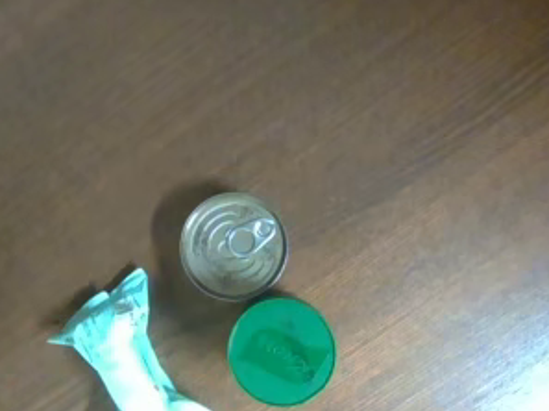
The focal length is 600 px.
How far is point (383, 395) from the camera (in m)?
0.435
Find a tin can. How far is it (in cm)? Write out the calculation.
Location: (233, 245)
Endpoints: (185, 270), (279, 223)
Size in pixels = sqrt((279 - 185)^2 + (270 - 223)^2) = 105 px
True size: about 7.4 cm
Distance = focal length * true size / size in pixels = 600 * 7.4 / 105 = 42.3 cm
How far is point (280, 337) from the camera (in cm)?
36.4
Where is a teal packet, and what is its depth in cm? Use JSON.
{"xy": [106, 336], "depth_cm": 42.1}
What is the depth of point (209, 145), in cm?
46.4
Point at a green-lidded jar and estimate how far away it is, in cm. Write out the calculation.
Location: (283, 350)
Endpoints: (259, 305), (306, 399)
Size in pixels = sqrt((306 - 259)^2 + (399 - 305)^2) = 105 px
True size: about 6.3 cm
Distance = focal length * true size / size in pixels = 600 * 6.3 / 105 = 36.0 cm
